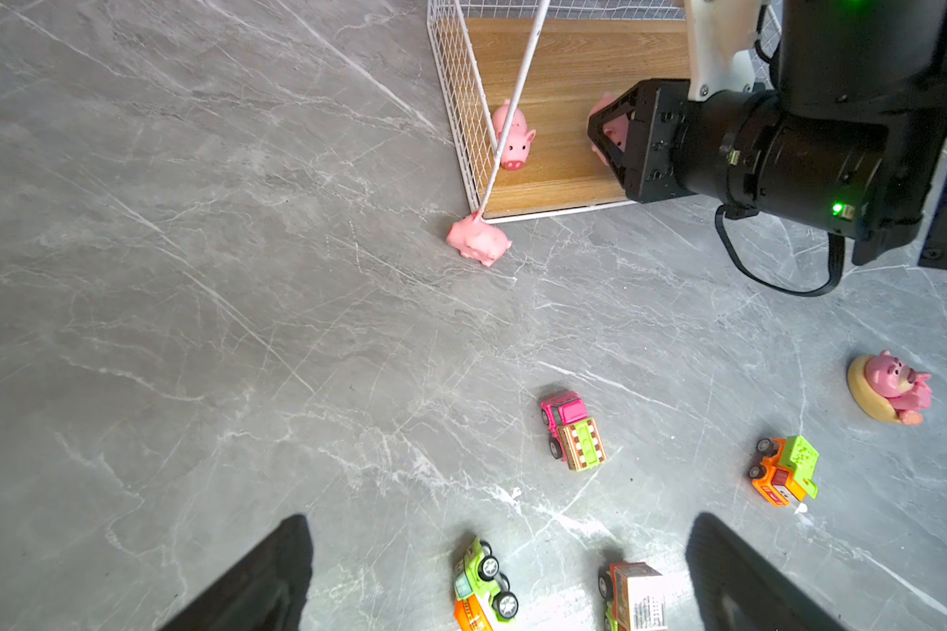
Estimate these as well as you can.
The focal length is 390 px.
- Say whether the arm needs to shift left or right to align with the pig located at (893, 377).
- Right.
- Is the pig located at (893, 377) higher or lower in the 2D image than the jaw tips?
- Higher.
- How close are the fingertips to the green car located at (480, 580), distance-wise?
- 17.5 centimeters.
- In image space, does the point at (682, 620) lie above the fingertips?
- No.
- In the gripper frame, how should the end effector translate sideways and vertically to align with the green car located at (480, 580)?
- 1.2 centimeters left / 15.3 centimeters down.
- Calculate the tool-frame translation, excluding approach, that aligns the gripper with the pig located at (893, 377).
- 34.7 centimeters right / 11.2 centimeters down.
